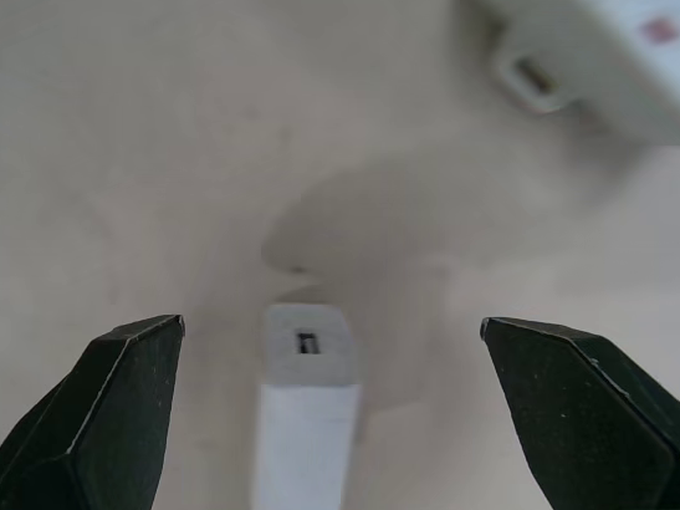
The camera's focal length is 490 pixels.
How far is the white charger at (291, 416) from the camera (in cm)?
11.0
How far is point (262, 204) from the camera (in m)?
0.12
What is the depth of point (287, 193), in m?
0.12
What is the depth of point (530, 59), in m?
0.10
